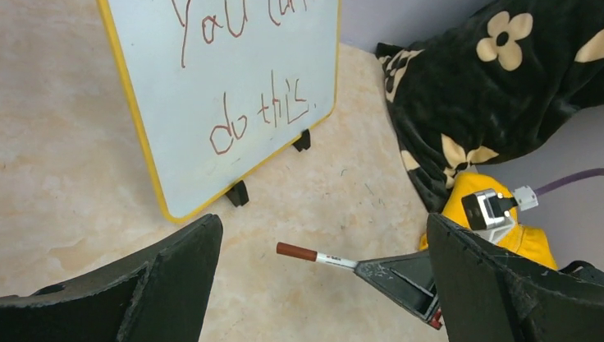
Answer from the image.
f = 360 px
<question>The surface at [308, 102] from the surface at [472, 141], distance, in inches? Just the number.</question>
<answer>13.6</answer>
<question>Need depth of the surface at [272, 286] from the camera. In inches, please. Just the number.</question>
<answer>16.5</answer>
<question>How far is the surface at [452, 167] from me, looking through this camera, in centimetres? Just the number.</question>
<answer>68.0</answer>
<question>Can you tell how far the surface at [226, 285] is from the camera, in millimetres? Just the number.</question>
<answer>393</answer>
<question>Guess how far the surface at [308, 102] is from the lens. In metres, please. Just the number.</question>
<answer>0.520</answer>
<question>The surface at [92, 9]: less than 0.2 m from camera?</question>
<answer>No.</answer>
